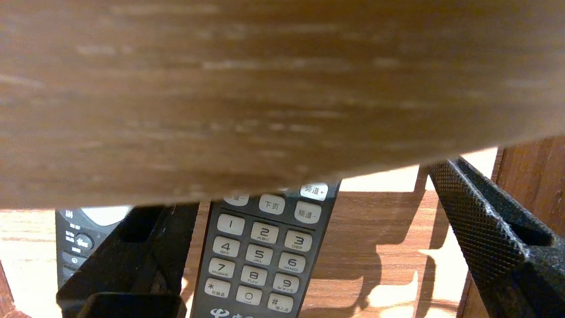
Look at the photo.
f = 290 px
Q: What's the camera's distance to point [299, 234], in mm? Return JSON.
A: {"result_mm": 117}
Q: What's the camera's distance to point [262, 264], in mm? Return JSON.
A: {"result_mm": 122}
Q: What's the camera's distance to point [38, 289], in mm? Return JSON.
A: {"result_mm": 159}
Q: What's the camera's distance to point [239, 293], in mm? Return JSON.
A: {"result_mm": 128}
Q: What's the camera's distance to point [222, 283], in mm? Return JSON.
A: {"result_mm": 127}
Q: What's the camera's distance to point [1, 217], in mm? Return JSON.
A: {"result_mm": 146}
